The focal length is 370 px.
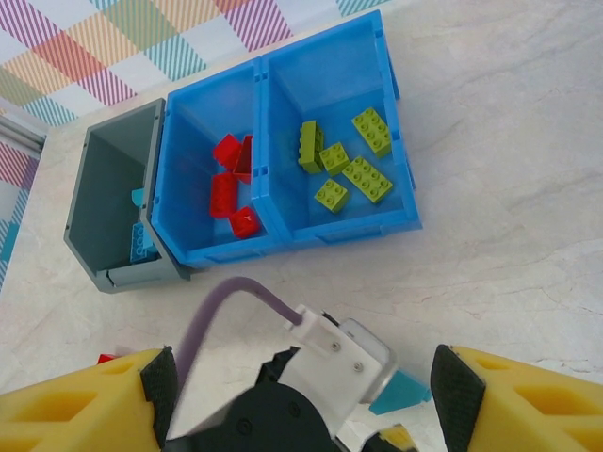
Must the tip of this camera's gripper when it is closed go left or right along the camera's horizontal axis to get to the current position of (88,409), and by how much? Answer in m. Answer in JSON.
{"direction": "left", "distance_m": 0.037}

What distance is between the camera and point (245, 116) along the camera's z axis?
1.790 feet

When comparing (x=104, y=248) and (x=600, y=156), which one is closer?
(x=600, y=156)

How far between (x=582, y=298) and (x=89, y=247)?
23.36 inches

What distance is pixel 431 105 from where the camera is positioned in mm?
471

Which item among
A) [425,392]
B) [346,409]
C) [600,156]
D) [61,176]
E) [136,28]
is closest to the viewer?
[346,409]

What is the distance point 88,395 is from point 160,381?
0.059ft

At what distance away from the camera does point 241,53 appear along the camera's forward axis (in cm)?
66.6

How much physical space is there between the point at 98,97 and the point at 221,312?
0.566 meters

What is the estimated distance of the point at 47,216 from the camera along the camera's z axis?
745 millimetres

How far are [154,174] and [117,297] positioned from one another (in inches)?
9.27

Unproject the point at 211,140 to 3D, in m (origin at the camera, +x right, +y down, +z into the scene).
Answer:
(-0.133, -0.135, 0.576)

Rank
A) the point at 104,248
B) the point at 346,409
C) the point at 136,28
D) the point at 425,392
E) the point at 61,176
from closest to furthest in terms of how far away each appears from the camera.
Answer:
the point at 346,409
the point at 425,392
the point at 104,248
the point at 136,28
the point at 61,176

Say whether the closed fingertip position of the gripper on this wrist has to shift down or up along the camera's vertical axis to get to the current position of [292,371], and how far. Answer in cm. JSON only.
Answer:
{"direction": "down", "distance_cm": 5.9}

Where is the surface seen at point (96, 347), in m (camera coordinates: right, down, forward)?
(-0.311, 0.186, 0.569)

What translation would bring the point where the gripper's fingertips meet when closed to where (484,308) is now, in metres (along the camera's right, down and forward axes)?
(0.187, 0.047, 0.277)

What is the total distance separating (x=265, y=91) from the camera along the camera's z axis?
0.442 m

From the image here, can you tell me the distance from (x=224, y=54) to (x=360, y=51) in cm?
31.9

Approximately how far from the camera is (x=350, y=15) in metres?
0.594

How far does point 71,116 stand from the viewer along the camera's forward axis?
81.8cm

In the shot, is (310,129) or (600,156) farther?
(310,129)

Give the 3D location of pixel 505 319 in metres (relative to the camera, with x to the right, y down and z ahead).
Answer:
(0.204, 0.090, 0.359)

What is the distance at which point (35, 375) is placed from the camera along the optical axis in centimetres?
60.4

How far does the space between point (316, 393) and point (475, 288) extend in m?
0.232

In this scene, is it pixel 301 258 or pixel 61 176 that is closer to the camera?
pixel 301 258

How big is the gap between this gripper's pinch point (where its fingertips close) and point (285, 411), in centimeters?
8.2

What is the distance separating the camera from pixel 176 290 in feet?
1.775
